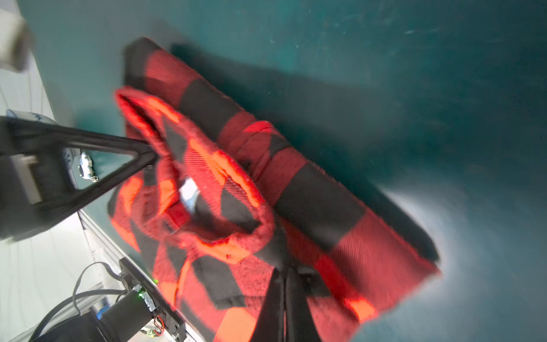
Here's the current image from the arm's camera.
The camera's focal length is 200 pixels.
distance from camera to the spot at pixel [81, 22]: 241 millimetres
the spot at pixel [404, 82] depth: 92 millimetres
the spot at pixel [136, 239] depth (from camera): 195 millimetres
the spot at pixel [386, 114] / the spot at pixel [404, 82] distance: 15 millimetres
the spot at pixel [196, 9] distance to camera: 144 millimetres
